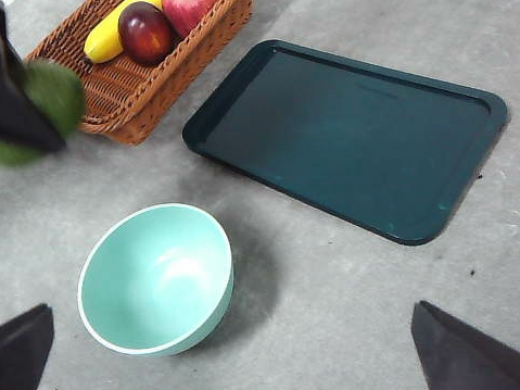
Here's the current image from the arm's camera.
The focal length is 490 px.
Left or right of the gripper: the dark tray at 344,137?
Right.
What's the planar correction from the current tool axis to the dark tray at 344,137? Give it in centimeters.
Right by 10.3 centimeters / down by 3.6 centimeters.
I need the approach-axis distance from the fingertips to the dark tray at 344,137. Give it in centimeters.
33.5 centimeters.
